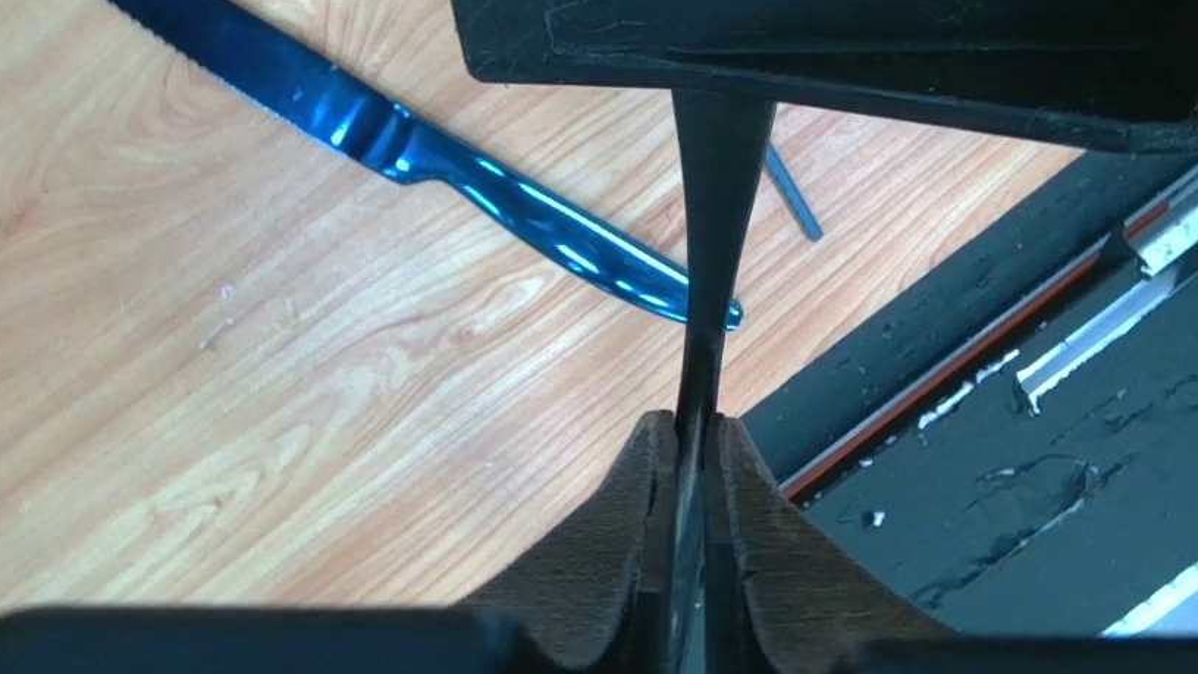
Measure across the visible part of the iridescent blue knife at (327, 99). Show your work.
True span ≈ 1.9 cm
Endpoints: (307, 134), (344, 71)
Apparent span = sqrt((344 - 307)^2 + (134 - 71)^2) = 73 px
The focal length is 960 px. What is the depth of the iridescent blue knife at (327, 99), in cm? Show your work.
Distance = focal length * true span / apparent span = 960 * 1.9 / 73 = 25.0 cm
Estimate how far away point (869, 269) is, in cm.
29.2
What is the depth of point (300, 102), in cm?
24.6
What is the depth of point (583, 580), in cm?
8.3
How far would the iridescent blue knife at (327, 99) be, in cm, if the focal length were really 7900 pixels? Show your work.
Distance = focal length * true span / apparent span = 7900 * 1.9 / 73 = 205.6 cm
